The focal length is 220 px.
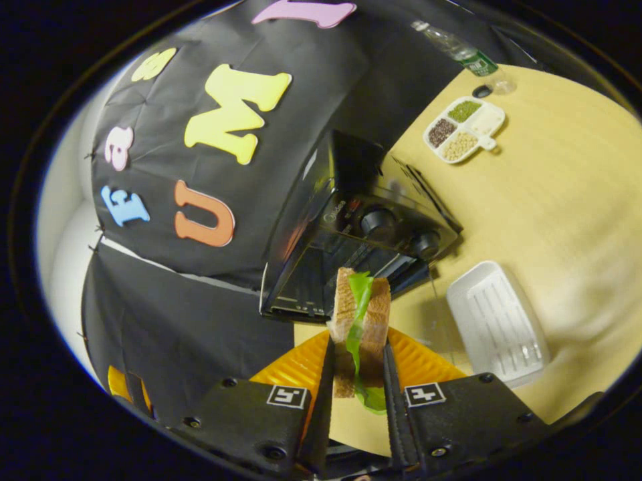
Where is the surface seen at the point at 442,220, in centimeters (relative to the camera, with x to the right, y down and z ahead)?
(14.4, -2.8, 22.5)

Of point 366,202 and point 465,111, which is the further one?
point 465,111

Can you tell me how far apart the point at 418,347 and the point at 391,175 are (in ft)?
0.76

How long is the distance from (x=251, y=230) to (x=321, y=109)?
1.836 ft

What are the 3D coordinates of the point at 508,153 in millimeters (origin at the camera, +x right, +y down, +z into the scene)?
(251, -142, 184)

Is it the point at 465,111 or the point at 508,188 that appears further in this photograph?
the point at 465,111

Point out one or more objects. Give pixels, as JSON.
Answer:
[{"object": "open oven", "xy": [351, 254]}]

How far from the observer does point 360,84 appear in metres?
0.38

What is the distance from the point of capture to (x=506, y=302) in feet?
0.51

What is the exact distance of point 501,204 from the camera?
19.4cm

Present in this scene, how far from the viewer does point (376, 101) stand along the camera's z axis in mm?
419

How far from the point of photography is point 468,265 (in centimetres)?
22.6

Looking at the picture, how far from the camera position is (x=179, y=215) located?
76.3 centimetres

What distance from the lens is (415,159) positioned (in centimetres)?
39.5

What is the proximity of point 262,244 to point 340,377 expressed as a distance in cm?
80.3

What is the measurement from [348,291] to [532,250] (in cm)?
20.8

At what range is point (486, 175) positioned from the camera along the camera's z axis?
221 mm

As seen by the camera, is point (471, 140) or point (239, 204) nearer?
point (471, 140)
